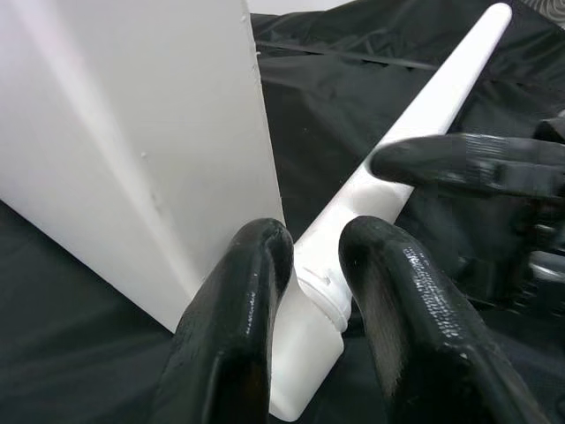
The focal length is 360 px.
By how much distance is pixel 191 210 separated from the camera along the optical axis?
0.08 m

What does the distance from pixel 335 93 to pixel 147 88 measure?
1.065 ft

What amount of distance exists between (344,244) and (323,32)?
47.9cm

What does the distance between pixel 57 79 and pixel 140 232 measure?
37mm

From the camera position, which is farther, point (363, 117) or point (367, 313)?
point (363, 117)

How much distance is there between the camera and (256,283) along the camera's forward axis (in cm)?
6.7

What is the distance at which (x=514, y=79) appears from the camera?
1.222 ft

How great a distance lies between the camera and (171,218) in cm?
8.0

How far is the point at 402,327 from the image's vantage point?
0.203ft

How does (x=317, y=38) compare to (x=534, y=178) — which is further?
(x=317, y=38)

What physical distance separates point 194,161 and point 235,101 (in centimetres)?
1.8

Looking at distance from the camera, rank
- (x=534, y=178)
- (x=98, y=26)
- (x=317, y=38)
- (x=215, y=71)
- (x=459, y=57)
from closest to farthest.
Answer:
(x=98, y=26) < (x=215, y=71) < (x=534, y=178) < (x=459, y=57) < (x=317, y=38)

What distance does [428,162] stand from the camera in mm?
136

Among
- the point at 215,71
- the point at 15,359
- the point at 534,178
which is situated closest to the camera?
the point at 215,71

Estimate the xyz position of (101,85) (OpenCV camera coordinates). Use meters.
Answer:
(-0.032, -0.022, 0.062)

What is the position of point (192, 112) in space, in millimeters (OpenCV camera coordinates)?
(-19, -21, 77)

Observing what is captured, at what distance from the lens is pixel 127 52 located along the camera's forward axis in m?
0.06

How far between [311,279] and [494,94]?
0.32 m

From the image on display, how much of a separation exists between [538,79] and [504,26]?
85 mm

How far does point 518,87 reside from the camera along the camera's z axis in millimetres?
357

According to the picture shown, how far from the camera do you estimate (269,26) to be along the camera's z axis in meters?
0.54

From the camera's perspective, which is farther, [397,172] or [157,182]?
[397,172]

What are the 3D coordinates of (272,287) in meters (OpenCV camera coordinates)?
(-0.003, 0.016, 0.075)
